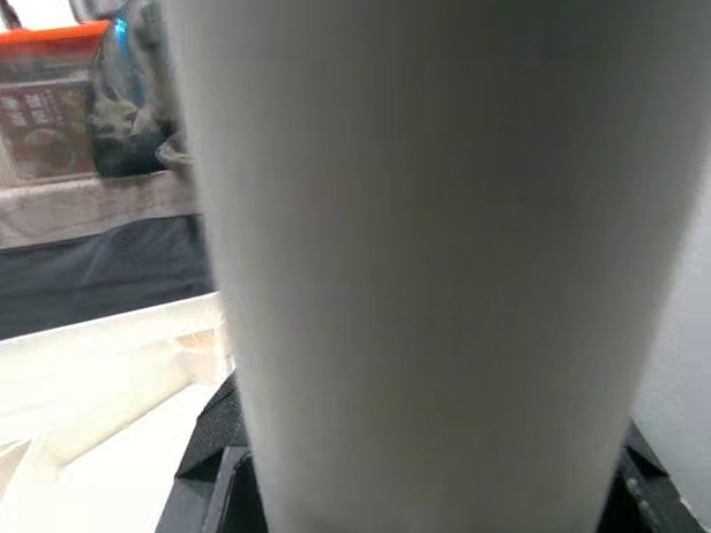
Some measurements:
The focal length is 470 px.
For this image, determine the depth of the point at column 22, row 509. Answer in millimetres. Just the number.
Answer: 249
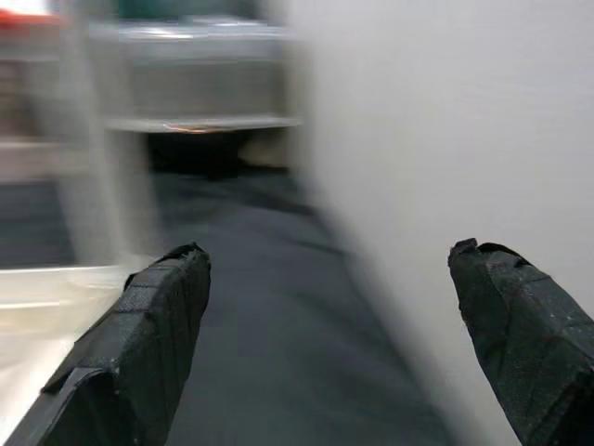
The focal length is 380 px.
For this image, determine the depth of the point at column 254, row 390. Answer in millimetres. Just the number.
Answer: 242
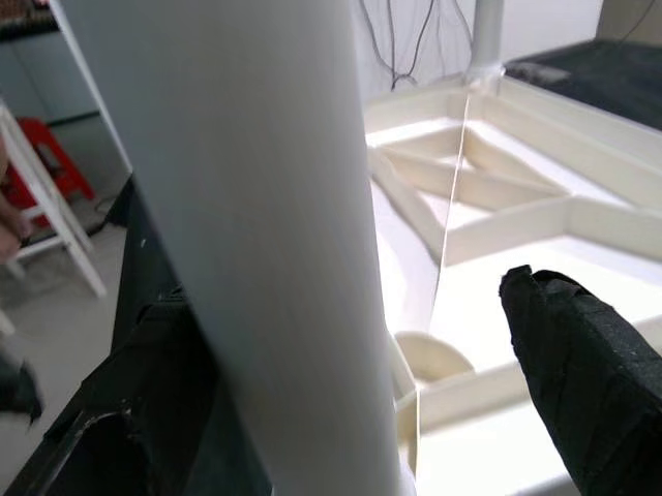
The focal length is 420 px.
For this image, determine the depth of the point at column 397, row 126. Answer in millimetres. Just the number.
Answer: 496
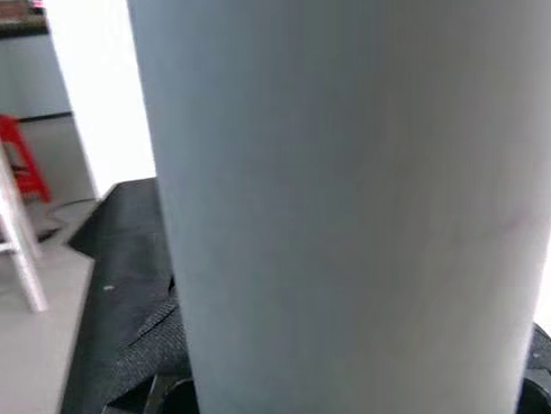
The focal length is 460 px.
For this image, determine the depth of the point at column 183, row 379. Answer in millimetres. Just the number.
Answer: 67
